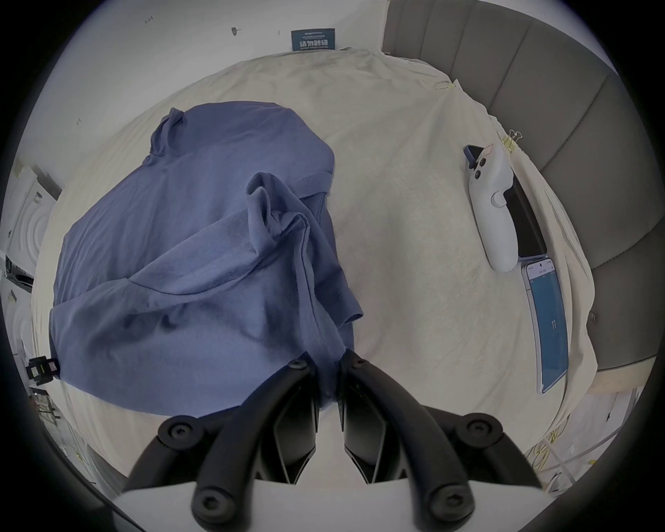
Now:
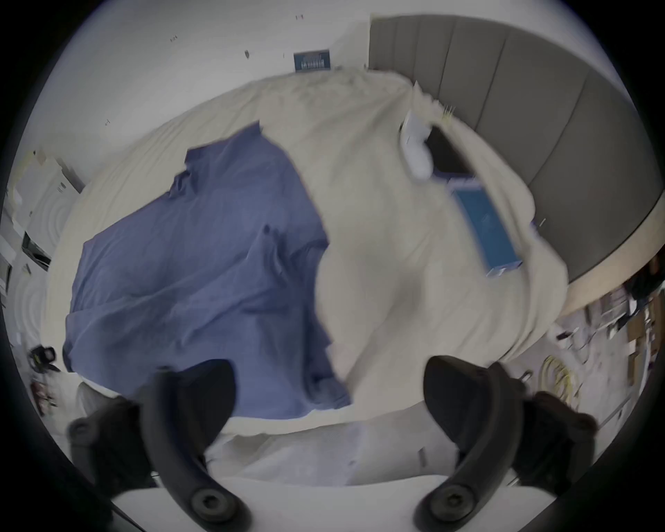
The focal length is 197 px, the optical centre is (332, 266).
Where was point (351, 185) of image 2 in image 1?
[414, 289]
